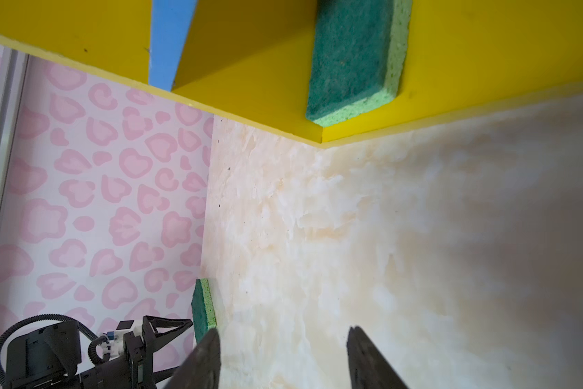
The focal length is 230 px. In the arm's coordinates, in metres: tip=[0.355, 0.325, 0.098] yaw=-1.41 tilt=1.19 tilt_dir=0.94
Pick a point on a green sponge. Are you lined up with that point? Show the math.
Green sponge: at (361, 29)
Spot straight below the gripper: (406, 319)
Offset right in the image ≈ 0.016 m, ignoring height (the point only appears left of the landing spot because of the viewpoint)
Offset up in the image ≈ 0.163 m
Image right, in the arm's axes = (cos(yaw), sin(yaw)) = (cos(-1.41), sin(-1.41)) = (0.160, -0.987)
Image up, in the arm's axes = (-sin(yaw), cos(yaw)) = (0.987, 0.160)
Move = offset right * image right + offset up * image up = 0.016 * (0.160, -0.987) + 0.163 * (0.987, 0.160) = (0.163, 0.010) m
New position = tip + move = (0.355, 0.325) + (0.163, 0.010) = (0.518, 0.335) m
Distance to move = sqrt(0.163^2 + 0.010^2) = 0.163 m
Lined up (within 0.02 m)? 0.163 >= 0.02, so no
